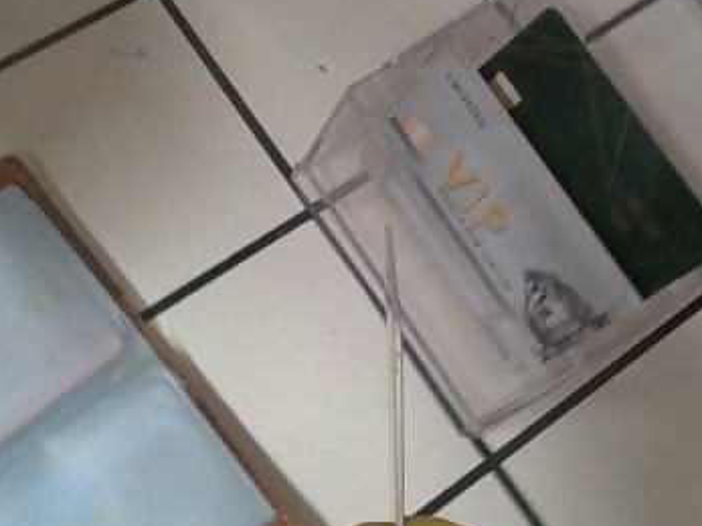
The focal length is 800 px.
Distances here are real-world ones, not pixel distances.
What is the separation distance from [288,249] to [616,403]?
0.388ft

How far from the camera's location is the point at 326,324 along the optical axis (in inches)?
10.11

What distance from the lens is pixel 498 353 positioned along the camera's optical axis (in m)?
0.25

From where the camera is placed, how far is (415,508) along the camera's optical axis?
9.59 inches

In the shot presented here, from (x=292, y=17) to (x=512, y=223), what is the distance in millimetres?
115

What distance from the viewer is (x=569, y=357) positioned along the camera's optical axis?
0.23m

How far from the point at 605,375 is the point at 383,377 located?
0.241 ft

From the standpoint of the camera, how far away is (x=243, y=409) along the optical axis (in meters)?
0.25

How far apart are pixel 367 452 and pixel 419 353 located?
35 millimetres

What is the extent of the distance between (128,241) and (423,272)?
0.314 feet

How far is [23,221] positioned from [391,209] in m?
0.12

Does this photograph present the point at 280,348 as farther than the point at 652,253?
Yes

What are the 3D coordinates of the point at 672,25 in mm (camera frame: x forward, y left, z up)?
(296, -121, 90)

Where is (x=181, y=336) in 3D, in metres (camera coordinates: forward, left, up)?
(0.253, 0.053, -0.023)

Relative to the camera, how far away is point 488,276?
242 mm

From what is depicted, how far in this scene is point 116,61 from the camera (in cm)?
27.5

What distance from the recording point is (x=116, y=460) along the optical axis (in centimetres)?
23.1

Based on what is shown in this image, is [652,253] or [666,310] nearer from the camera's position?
[652,253]

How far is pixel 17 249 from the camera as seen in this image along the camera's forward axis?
0.808ft

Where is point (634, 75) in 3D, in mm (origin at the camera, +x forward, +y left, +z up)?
(289, -104, 69)
